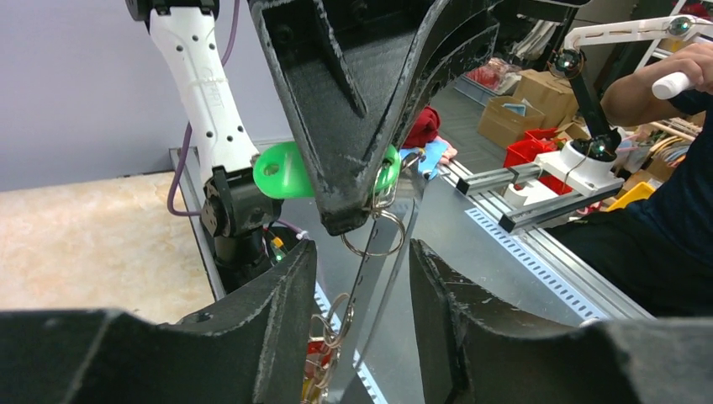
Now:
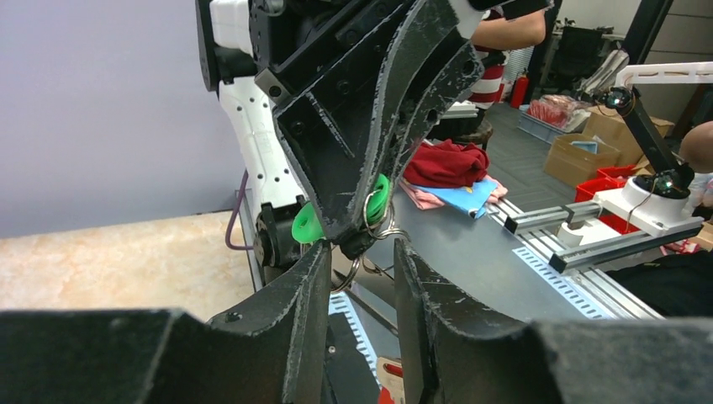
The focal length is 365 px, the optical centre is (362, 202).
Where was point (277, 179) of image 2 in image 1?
[229, 138]
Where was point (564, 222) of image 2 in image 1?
[510, 183]
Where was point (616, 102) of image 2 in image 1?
[566, 65]
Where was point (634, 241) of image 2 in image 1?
[570, 201]
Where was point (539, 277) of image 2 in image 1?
[490, 237]
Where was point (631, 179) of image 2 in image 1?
[569, 143]
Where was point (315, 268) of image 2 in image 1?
on the gripper
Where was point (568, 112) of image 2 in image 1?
[501, 75]
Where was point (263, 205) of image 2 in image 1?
[215, 169]
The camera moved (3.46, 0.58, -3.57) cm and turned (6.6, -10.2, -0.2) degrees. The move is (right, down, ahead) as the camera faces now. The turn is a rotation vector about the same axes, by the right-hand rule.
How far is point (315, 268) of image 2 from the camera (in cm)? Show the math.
Match in image 1: it moves with the camera, so can't triangulate
Depth by eye ≈ 11.0 cm
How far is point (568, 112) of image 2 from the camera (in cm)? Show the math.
Match in image 1: (501, 75)
Lens distortion: small
Without the rotation = (501, 75) rotated by (-6.6, 10.2, 0.2) degrees = (576, 112)
Shift in x = 576 - 568 = 8 px, too small to triangulate
Depth by eye ≈ 338.1 cm
